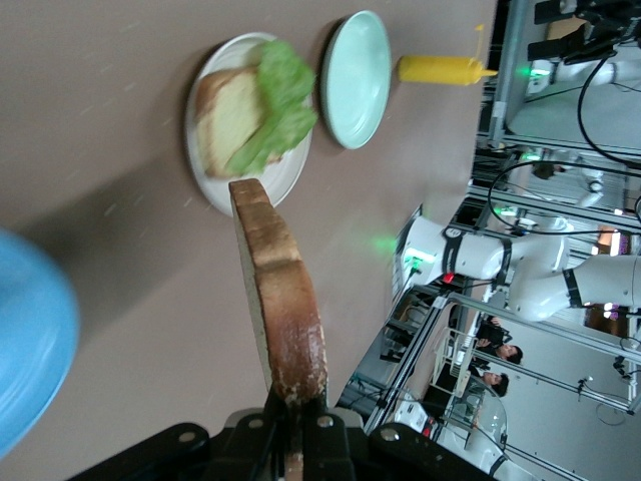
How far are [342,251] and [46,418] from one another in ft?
1.753

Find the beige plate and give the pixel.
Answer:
(227, 205)

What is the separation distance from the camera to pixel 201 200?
43.6 cm

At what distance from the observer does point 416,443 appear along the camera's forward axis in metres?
0.105

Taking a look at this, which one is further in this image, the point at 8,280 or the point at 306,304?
the point at 8,280

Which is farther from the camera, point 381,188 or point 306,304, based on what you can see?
point 381,188

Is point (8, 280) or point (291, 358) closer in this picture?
point (291, 358)

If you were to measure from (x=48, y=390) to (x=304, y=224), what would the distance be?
40.2 centimetres

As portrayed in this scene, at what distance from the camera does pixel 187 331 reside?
46.6cm

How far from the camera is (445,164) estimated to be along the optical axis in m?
1.264

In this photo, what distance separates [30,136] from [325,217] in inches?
18.05

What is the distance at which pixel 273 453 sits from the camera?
4.67 inches

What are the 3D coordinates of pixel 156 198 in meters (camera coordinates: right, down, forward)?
(-0.166, -0.046, 0.386)

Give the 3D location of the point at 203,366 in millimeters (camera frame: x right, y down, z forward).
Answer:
(-157, 159, 507)

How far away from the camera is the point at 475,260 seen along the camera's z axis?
1006 millimetres

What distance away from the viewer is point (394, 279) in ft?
3.652

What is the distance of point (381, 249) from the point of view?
96.1 centimetres

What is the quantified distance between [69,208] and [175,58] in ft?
0.554

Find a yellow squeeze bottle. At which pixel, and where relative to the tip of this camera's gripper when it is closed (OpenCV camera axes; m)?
(438, 69), offset (0.228, -0.395, 0.569)

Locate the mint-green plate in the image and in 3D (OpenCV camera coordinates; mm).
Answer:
[357,80], at (55, -271, 641)
